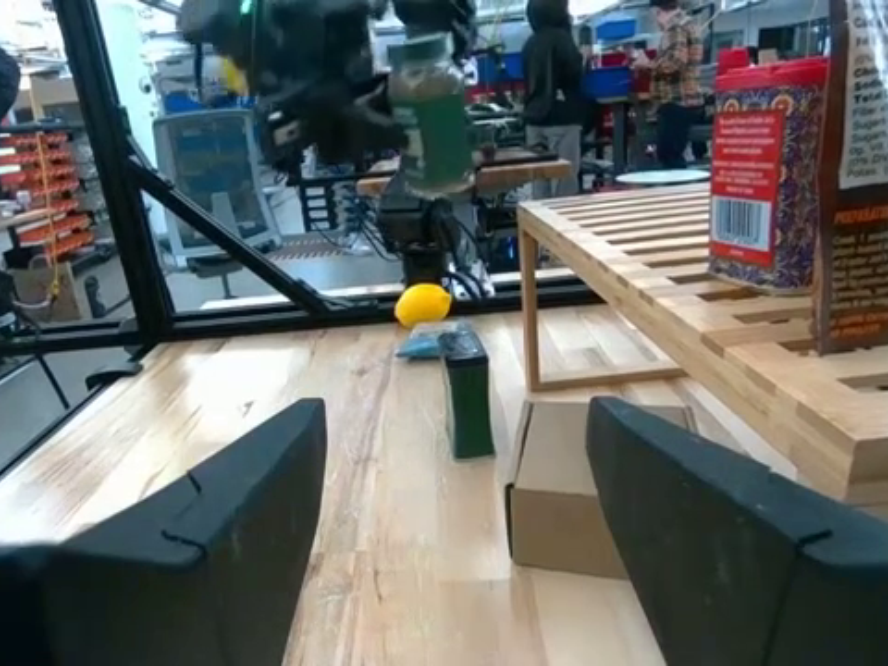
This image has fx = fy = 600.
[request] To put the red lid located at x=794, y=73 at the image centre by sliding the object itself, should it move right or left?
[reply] left
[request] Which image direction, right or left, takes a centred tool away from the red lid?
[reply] left
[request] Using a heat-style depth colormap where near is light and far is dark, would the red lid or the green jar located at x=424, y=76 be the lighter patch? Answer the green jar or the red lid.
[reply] the red lid
